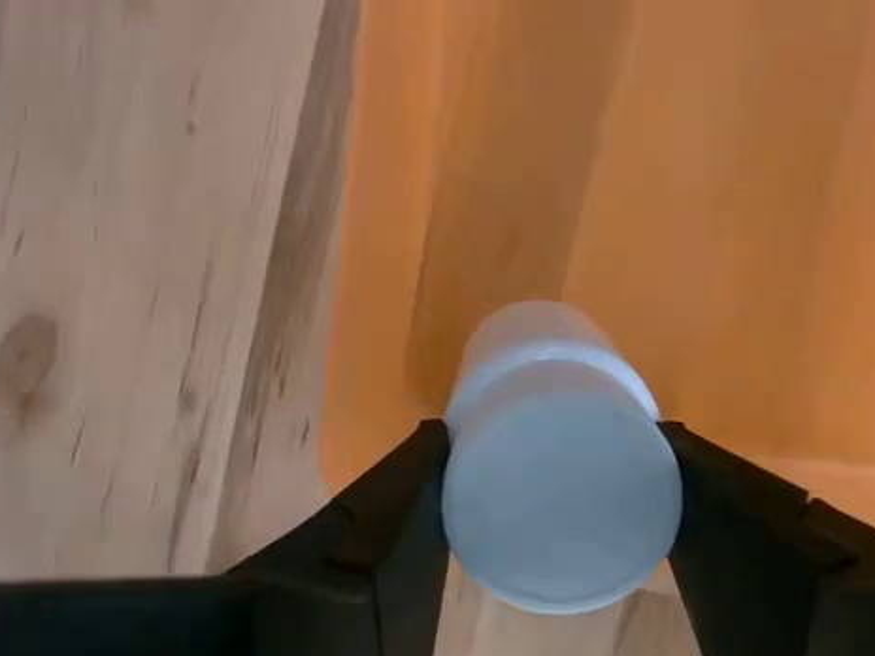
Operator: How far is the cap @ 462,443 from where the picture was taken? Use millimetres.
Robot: 87 millimetres
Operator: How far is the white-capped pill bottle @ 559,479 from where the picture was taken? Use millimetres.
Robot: 86 millimetres
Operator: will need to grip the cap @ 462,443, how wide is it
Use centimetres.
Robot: 3.5 centimetres
